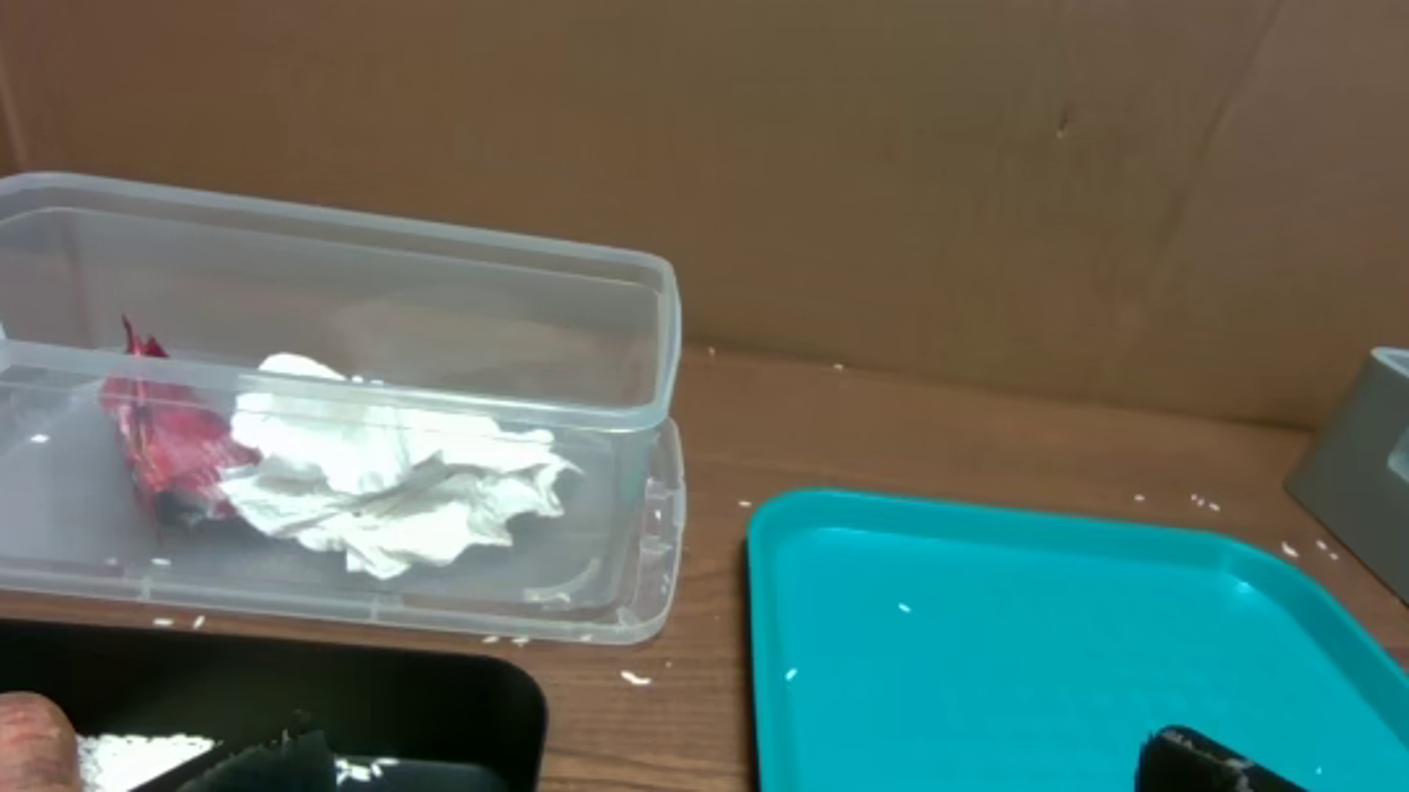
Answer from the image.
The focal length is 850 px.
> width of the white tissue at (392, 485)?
Approximately 12.2 cm
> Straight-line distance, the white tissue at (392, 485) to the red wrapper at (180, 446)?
Approximately 7.6 cm
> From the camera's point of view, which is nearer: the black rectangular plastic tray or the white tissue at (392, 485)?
The black rectangular plastic tray
